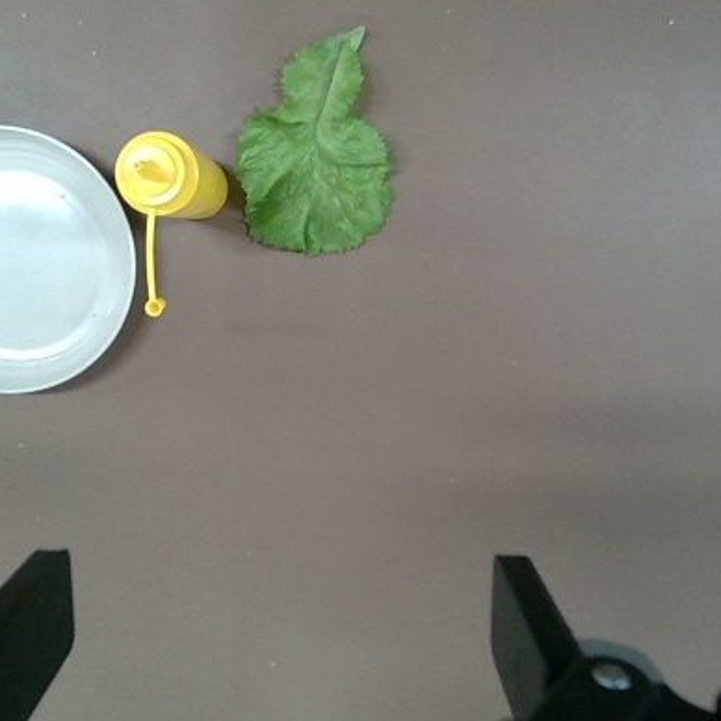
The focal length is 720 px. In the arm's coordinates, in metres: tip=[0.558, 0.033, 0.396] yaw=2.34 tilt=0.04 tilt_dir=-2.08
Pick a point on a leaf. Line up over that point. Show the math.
Leaf: pixel (313, 166)
Spot straight below the gripper: (322, 345)
Offset right in the picture ~ -0.005 m
Offset up in the picture ~ 0.136 m
Picture right, in the arm's axes = (cos(yaw), sin(yaw)) = (cos(2.34), sin(2.34)) = (-0.696, 0.718)
Picture up, in the arm's axes = (-sin(yaw), cos(yaw)) = (-0.718, -0.696)
Move = offset right * picture right + offset up * picture up = -0.005 * (-0.696, 0.718) + 0.136 * (-0.718, -0.696) = (-0.094, -0.098) m
Target = tip + move = (0.558, 0.033) + (-0.094, -0.098) = (0.464, -0.065) m
Distance to move = sqrt((-0.094)**2 + (-0.098)**2) = 0.136 m
Lined up to begin with (within 0.02 m)? 0.136 >= 0.02, so no
